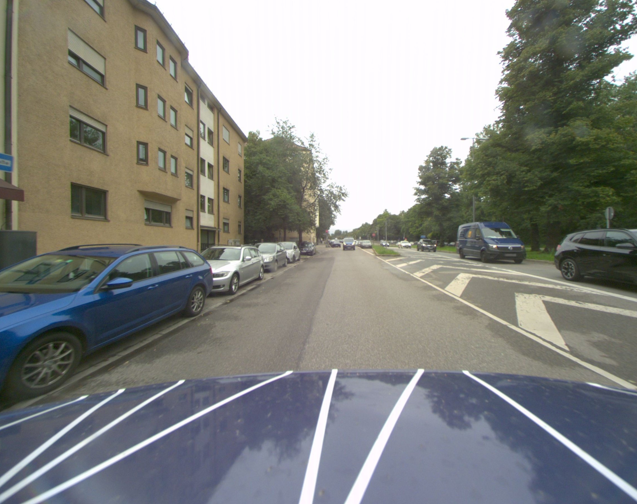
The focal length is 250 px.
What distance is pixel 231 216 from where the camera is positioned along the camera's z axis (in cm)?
2509

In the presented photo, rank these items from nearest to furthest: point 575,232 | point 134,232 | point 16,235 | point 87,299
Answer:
point 87,299, point 16,235, point 134,232, point 575,232

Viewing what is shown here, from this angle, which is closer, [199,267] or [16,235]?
[199,267]

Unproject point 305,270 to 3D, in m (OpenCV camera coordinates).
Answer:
(-0.64, 1.02, 14.69)

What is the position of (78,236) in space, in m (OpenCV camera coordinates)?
(-8.81, -0.59, 10.05)

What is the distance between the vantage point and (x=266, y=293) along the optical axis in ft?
27.9

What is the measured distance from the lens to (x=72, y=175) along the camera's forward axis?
32.1 ft

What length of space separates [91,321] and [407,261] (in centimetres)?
1642

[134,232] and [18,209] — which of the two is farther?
[134,232]

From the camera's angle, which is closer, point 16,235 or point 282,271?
point 16,235

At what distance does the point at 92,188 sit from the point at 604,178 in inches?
1052

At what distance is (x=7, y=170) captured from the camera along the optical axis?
15.3 ft

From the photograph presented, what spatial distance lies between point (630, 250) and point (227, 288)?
34.8 feet

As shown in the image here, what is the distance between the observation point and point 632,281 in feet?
18.6

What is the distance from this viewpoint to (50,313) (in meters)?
3.10

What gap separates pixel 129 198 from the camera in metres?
12.4

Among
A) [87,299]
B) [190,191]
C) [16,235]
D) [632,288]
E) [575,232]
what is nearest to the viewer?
[87,299]

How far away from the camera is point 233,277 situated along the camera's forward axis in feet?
25.4

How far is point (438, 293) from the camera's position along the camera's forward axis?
24.6ft

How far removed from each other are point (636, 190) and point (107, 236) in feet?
96.5

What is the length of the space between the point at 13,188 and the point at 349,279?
1105 centimetres

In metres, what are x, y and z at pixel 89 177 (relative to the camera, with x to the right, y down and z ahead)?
(-8.83, -2.88, 10.44)

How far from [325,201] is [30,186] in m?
28.3
